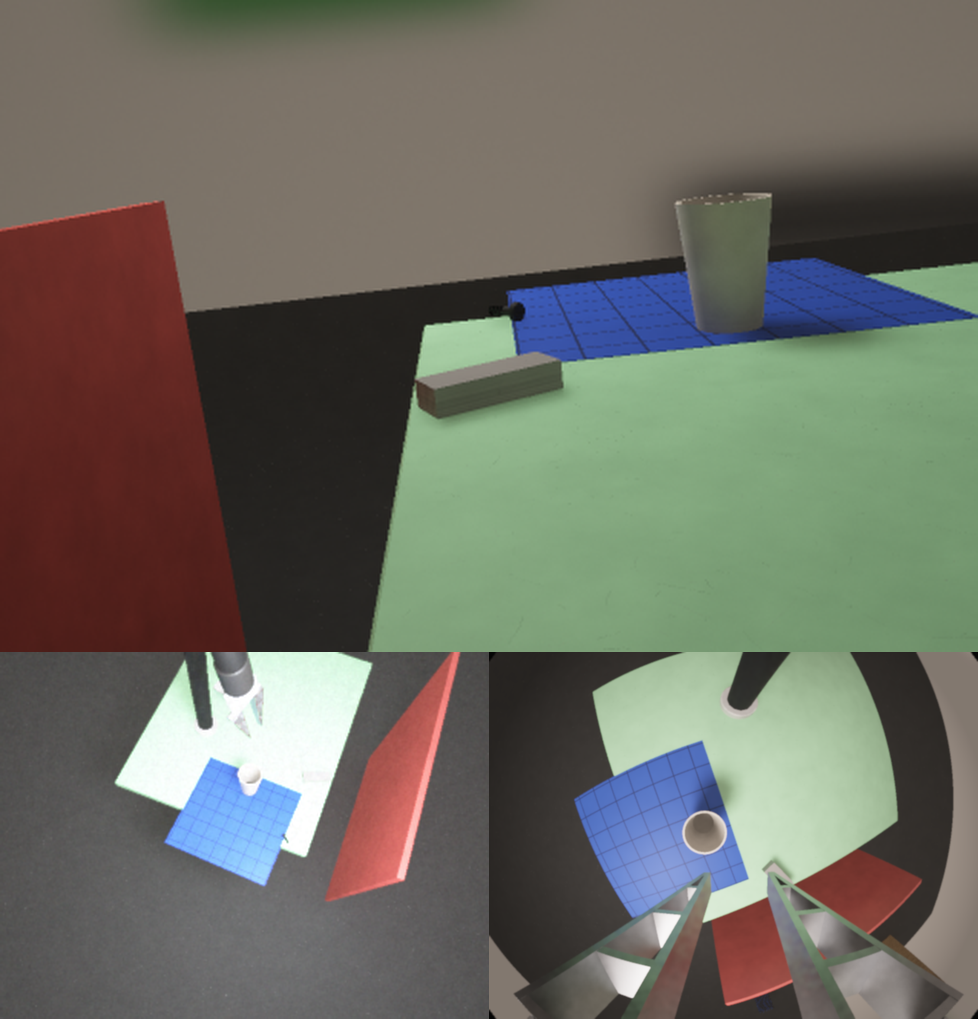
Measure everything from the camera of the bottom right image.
Could you estimate how far the block is from the fingertips of the gripper? Say it as you would aloud.
Answer:
three hundred fifty-nine millimetres
